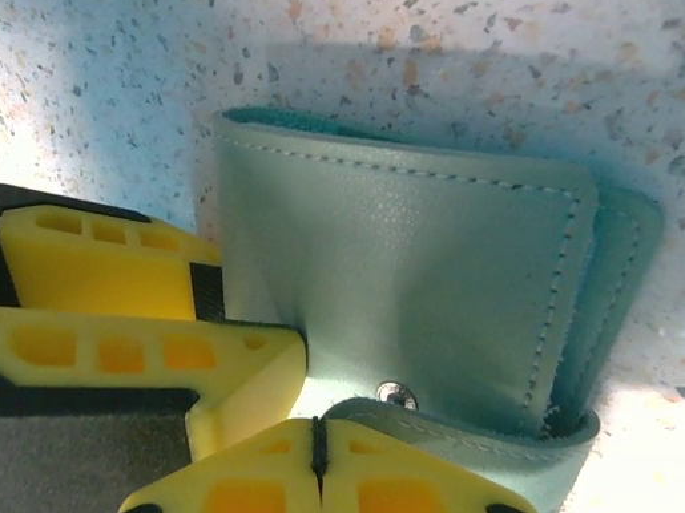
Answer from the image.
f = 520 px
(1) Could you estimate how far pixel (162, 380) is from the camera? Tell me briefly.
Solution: The camera depth at pixel (162, 380) is 8.0 centimeters.
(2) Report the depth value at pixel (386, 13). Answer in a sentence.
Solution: Seen from the camera, pixel (386, 13) lies at a depth of 9.0 centimeters.
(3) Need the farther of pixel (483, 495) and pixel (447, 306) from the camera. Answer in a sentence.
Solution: Checking pixel (483, 495) against pixel (447, 306), the farther from the camera turns out to be pixel (447, 306).
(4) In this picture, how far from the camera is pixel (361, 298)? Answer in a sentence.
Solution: The distance between the camera and pixel (361, 298) comes out to 9.7 centimeters.
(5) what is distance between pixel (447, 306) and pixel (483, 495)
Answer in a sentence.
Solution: The segment joining pixel (447, 306) and pixel (483, 495) has a length of 3.3 centimeters.
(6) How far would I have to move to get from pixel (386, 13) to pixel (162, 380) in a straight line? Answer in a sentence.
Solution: The direct distance between pixel (386, 13) and pixel (162, 380) works out to 7.2 centimeters.
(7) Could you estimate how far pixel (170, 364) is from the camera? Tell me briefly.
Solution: Pixel (170, 364) is at a depth of 8.5 centimeters.
